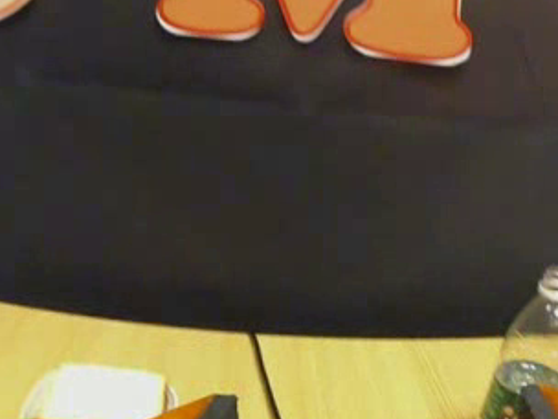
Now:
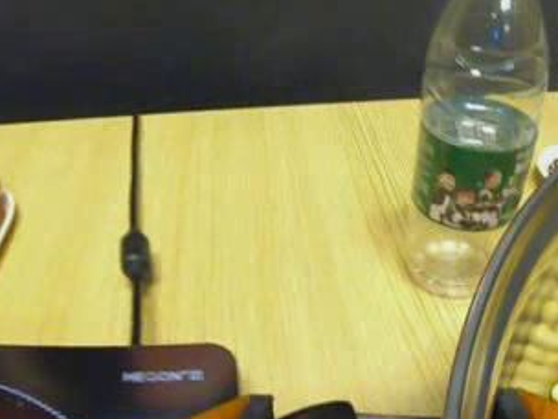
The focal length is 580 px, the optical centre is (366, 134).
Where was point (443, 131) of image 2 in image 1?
[506, 381]
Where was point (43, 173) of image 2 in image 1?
[185, 371]
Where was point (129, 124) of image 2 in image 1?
[248, 342]
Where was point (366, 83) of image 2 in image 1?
[417, 320]
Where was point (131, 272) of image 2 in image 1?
out of view
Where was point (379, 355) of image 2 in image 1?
out of view
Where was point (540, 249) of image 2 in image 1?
out of view
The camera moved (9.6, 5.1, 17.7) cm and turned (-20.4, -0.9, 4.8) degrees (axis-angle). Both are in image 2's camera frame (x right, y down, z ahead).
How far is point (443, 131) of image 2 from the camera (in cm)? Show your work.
Match in image 1: (506, 381)
Lens distortion: too large to triangulate
Depth ≈ 29.0 cm
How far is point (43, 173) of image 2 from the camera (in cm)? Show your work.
Match in image 1: (185, 371)
Lens distortion: too large to triangulate
Depth ≈ 42.4 cm
